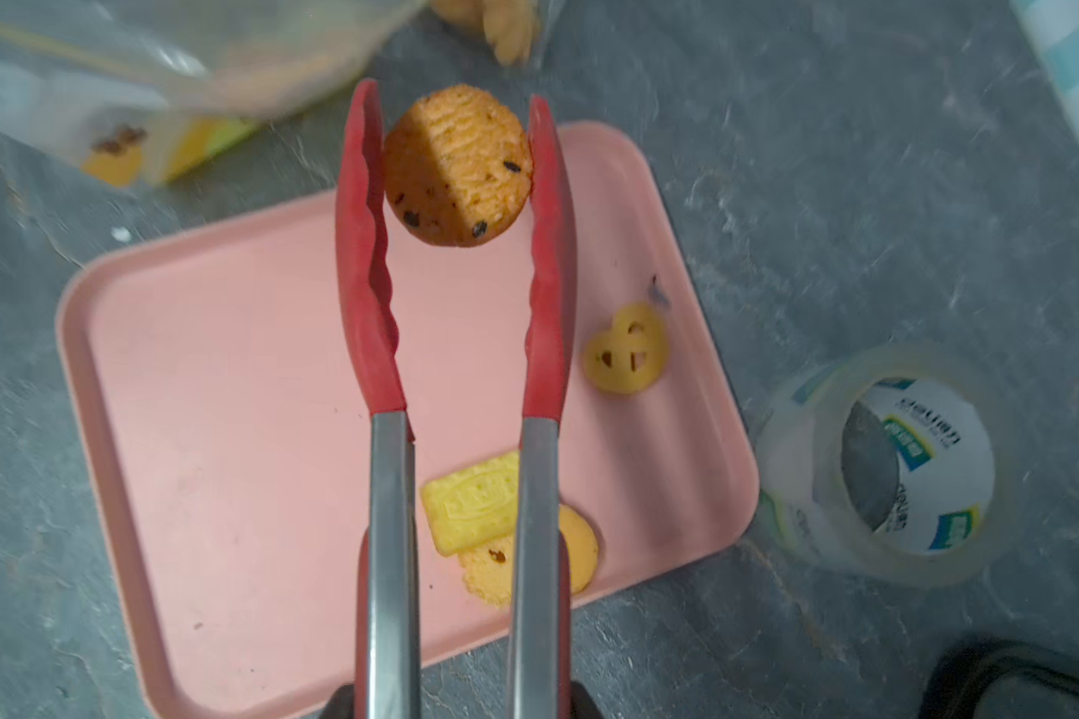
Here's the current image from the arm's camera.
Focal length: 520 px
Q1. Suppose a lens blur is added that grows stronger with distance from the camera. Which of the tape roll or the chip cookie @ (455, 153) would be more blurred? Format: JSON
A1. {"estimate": "the tape roll"}

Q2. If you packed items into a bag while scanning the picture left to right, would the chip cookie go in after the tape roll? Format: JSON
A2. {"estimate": "no"}

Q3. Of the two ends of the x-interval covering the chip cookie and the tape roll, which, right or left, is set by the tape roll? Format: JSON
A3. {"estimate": "right"}

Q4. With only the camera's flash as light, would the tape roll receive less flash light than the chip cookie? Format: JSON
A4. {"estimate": "yes"}

